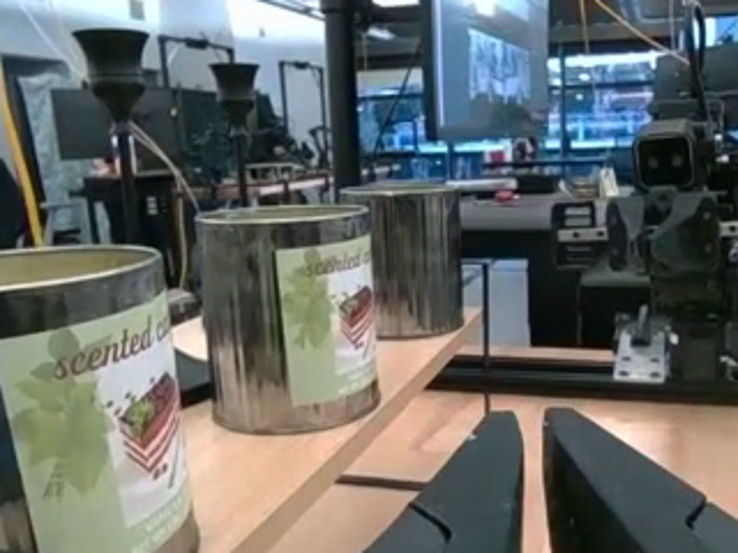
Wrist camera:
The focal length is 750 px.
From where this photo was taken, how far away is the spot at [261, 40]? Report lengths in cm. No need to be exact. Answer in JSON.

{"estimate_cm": 557}

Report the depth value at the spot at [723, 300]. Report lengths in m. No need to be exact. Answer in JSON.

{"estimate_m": 0.69}

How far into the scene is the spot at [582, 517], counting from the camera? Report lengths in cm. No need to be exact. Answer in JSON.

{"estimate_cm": 8}

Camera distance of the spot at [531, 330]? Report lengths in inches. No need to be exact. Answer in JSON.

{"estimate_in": 46}

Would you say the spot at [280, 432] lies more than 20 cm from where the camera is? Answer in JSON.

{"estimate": true}

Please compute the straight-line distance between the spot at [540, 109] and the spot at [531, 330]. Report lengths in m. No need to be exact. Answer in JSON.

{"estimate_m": 0.62}

